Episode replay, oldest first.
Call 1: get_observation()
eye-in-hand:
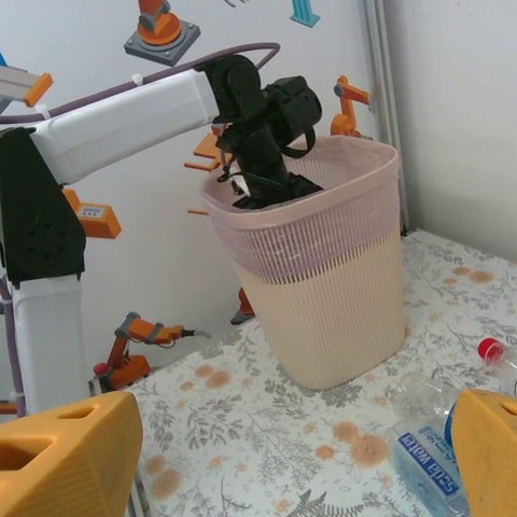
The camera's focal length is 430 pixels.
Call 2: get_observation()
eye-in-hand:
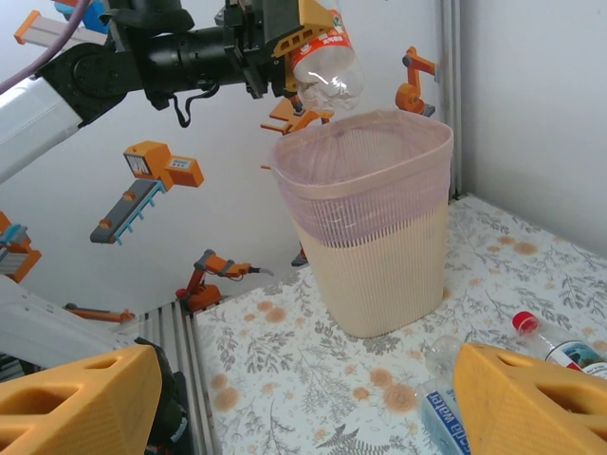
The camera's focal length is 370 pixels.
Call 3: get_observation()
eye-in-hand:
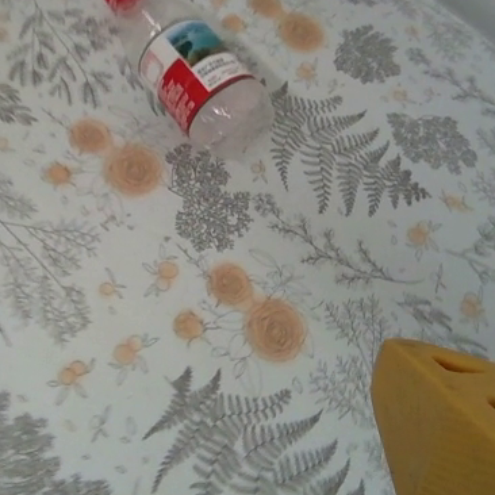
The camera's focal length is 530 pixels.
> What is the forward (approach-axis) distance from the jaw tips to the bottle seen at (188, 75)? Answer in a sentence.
Depth-wise, along the approach, the bottle seen at (188, 75) lies in front of the fingers by 27.4 centimeters.
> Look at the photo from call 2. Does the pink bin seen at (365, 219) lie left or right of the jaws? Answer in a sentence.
To line up with the pink bin seen at (365, 219), the gripper must shift right.
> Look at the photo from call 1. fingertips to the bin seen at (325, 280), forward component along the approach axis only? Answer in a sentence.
The forward offset of the bin seen at (325, 280) from the gripper's fingertips along the gripper's axis is 37.9 centimeters.
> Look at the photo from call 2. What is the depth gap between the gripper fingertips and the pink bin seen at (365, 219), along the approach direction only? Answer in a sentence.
Moving straight along its axis, the tool tip reaches the level of the pink bin seen at (365, 219) after 35.7 centimeters.
